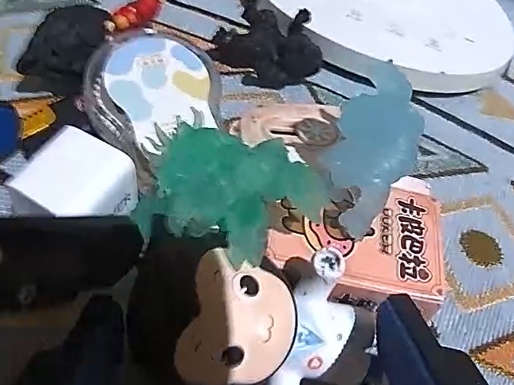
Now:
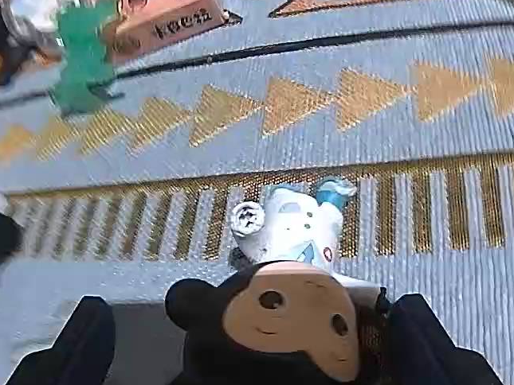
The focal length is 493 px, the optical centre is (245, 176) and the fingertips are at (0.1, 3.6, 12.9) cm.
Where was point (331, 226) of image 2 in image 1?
out of view
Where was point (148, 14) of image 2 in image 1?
[354, 276]
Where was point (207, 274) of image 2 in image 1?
out of view
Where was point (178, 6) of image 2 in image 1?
[397, 291]
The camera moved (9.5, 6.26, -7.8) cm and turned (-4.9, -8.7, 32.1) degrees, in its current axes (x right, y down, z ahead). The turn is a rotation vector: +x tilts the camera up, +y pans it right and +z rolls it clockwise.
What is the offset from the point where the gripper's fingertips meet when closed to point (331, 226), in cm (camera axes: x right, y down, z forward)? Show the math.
Match in image 1: out of view, so can't triangulate
Depth ≈ 13.7 cm
Right of the camera = (x − centre x) × depth / focal length = (331 − 245) × 13.7 / 493 = 2.4 cm
Down from the camera = (y − centre y) × depth / focal length = (226 − 176) × 13.7 / 493 = 1.4 cm
From the fingertips = (right, down, depth) − fingertips = (2.4, 1.4, 13.7) − (0.1, 3.6, 12.9) = (2.3, -2.2, 0.8) cm
Is that point where the fingertips would close? no
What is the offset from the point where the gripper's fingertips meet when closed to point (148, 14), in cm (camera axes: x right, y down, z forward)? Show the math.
Match in image 1: (354, 276)
Lens distortion: small
Corrected for the turn = (354, 276) rotated by (4.9, 8.7, -32.1) degrees = (458, 142)
Shift in x = 458 − 148 = 310 px
Pixels from centre = 458 − 245 = 213 px
Depth = (focal length × move right − pixels from centre × move ahead) / shift = (493 × 9.5 − 213 × (-7.8)) / 310 = (4683.5 − (-1661.4)) / 310 = 6344.9 / 310 = 20.5 cm
Right of the camera ≈ -4.2 cm
Down from the camera ≈ -7.1 cm
From the fingertips = (right, down, depth) − fingertips = (-4.2, -7.1, 20.5) − (0.1, 3.6, 12.9) = (-4.3, -10.7, 7.6) cm
Is that point where the fingertips would close? no
